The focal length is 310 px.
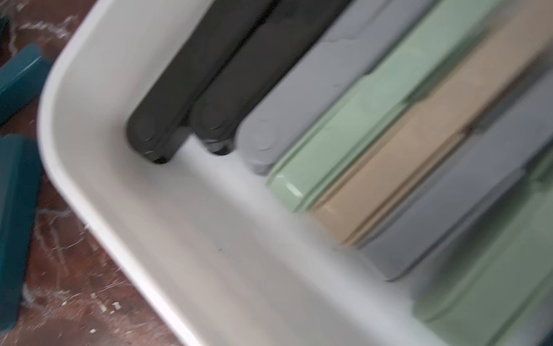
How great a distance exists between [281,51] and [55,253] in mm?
208

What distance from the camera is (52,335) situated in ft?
0.611

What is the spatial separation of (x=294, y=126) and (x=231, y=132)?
3.6 cm

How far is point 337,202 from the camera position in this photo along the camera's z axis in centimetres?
17.0

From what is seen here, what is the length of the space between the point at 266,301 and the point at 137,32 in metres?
0.171

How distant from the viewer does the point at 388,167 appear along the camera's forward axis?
0.172 meters

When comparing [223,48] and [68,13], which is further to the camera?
[68,13]

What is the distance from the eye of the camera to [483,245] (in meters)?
0.166

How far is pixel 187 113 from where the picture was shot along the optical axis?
0.628ft

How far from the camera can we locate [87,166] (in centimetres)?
15.6

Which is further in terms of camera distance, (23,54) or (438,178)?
(23,54)

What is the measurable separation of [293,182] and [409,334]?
0.103 meters

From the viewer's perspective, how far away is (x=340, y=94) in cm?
18.8

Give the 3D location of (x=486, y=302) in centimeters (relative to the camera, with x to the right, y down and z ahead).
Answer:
(9.1, 5.5, 15.9)

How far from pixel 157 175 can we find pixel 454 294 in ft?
0.580

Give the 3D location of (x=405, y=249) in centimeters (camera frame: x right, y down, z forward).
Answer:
(6.0, 3.6, 16.4)

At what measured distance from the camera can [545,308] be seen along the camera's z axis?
0.615 feet

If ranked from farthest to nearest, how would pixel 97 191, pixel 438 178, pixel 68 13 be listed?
1. pixel 68 13
2. pixel 438 178
3. pixel 97 191

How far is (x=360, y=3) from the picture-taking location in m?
0.203

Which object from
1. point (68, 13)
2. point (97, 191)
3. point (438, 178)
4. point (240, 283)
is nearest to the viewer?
point (97, 191)

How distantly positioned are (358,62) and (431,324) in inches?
5.11

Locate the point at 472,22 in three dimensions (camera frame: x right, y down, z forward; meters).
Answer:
(0.090, -0.066, 0.185)

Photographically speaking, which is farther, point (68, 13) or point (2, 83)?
point (68, 13)
